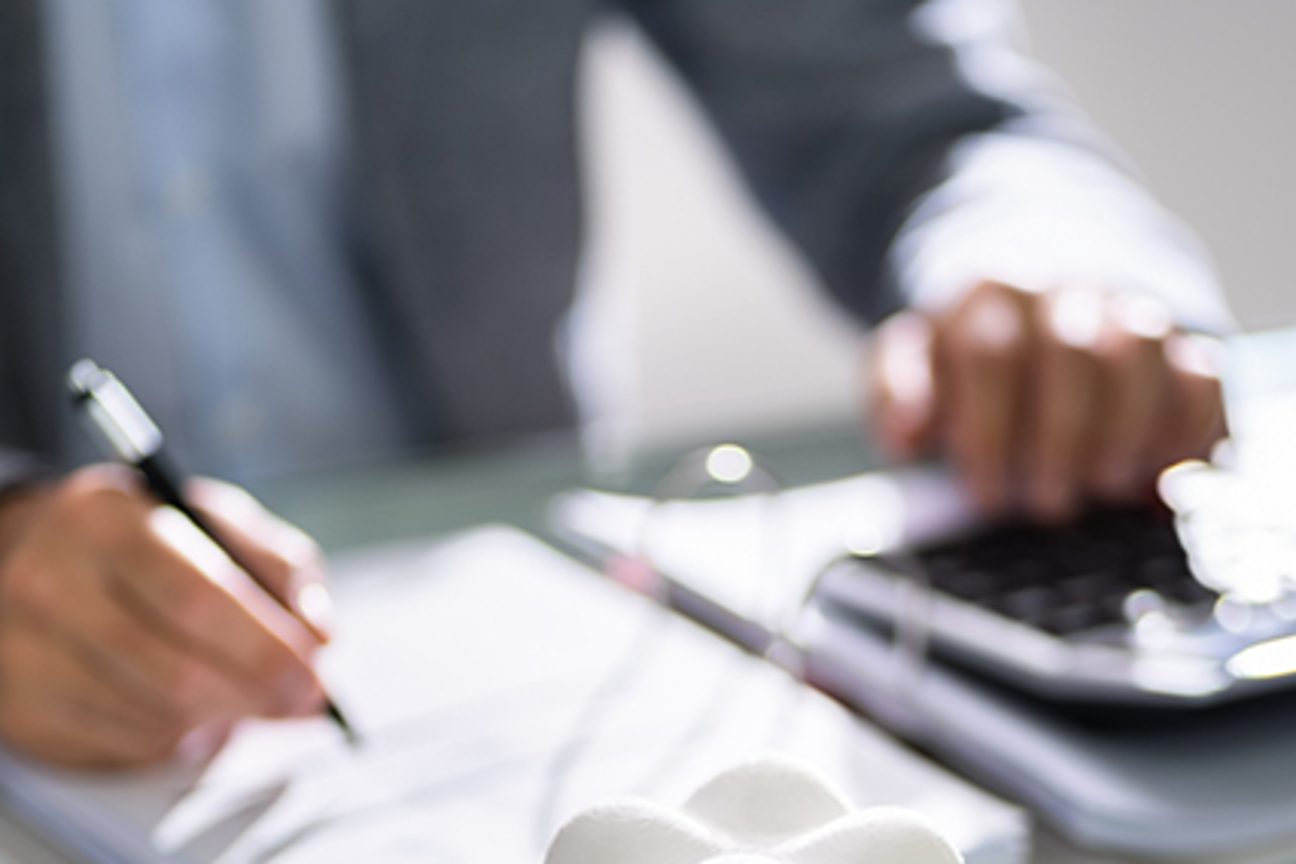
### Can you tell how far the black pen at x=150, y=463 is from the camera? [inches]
Somewhere near 31in.

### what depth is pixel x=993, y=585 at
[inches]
Pixel x=993, y=585 sits about 33in away.

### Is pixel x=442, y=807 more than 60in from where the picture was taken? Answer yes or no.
No

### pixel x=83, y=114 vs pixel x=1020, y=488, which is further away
Looks like pixel x=83, y=114.

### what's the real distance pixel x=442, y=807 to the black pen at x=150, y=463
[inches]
approx 5in

